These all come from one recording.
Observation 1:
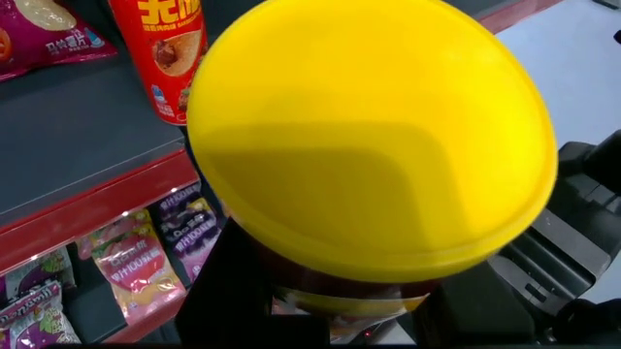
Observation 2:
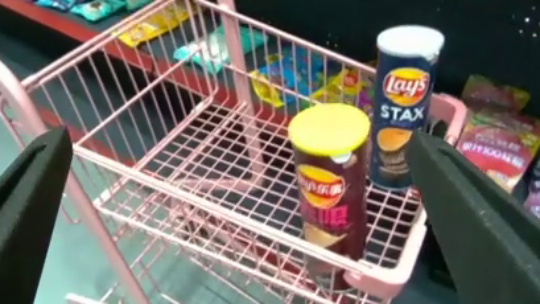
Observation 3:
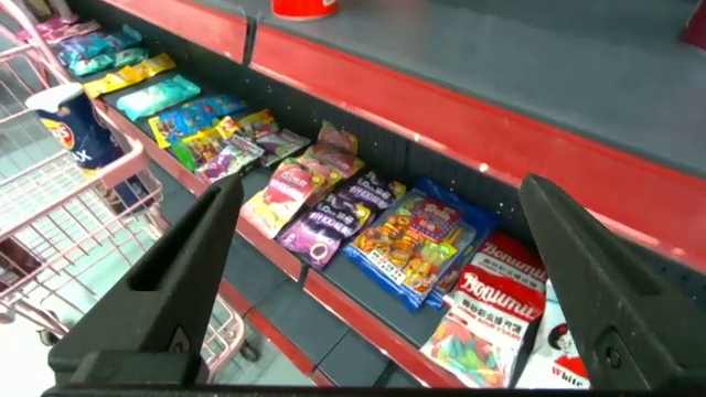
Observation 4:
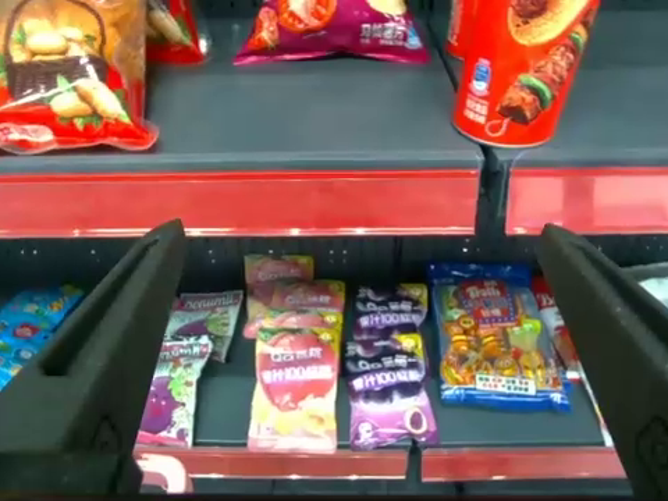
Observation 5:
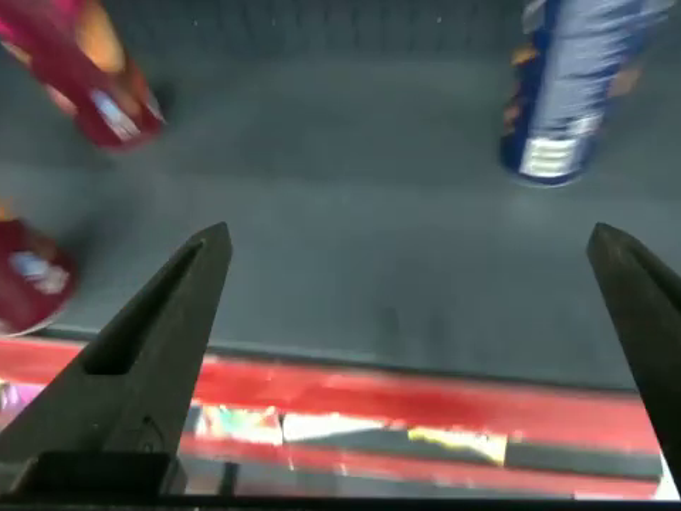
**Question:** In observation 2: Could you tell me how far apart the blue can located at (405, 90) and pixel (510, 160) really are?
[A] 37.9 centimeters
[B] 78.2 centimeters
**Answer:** [A] 37.9 centimeters

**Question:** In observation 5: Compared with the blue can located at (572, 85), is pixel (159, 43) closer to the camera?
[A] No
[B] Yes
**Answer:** [A] No

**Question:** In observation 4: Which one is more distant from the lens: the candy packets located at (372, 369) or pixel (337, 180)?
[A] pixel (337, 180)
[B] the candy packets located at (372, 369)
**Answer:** [B] the candy packets located at (372, 369)

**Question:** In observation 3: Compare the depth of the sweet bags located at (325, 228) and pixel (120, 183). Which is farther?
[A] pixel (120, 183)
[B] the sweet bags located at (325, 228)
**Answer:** [B] the sweet bags located at (325, 228)

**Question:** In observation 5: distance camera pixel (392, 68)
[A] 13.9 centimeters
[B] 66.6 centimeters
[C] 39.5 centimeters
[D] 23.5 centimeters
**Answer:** [C] 39.5 centimeters

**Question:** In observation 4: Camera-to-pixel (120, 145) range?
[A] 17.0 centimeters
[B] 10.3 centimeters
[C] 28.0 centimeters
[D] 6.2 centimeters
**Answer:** [C] 28.0 centimeters

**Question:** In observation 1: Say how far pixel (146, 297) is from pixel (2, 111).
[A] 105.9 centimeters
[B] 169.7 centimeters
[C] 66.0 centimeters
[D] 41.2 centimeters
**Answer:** [D] 41.2 centimeters

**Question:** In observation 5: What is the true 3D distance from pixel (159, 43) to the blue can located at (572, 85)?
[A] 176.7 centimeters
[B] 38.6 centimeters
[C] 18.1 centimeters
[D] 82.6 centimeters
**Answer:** [B] 38.6 centimeters

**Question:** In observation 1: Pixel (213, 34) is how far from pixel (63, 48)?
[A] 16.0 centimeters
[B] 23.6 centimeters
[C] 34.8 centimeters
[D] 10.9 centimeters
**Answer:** [A] 16.0 centimeters

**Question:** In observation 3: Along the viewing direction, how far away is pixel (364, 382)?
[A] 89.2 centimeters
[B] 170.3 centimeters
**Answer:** [A] 89.2 centimeters

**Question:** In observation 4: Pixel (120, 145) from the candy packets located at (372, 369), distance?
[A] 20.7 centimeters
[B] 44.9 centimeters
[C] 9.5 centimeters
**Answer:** [B] 44.9 centimeters

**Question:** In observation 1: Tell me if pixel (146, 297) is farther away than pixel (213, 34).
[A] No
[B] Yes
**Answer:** [B] Yes

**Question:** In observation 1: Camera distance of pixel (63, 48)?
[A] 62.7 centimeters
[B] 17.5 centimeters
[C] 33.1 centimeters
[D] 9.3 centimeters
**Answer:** [C] 33.1 centimeters

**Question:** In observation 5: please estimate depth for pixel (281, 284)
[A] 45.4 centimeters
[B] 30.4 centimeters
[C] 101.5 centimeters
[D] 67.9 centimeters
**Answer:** [B] 30.4 centimeters

